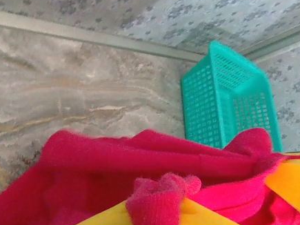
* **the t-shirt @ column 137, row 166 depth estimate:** 196 mm.
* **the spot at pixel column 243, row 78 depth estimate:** 653 mm.
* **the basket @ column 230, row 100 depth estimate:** 706 mm.
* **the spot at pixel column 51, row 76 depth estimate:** 379 mm.
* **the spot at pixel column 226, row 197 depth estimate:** 160 mm.
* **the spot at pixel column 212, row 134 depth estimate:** 473 mm.
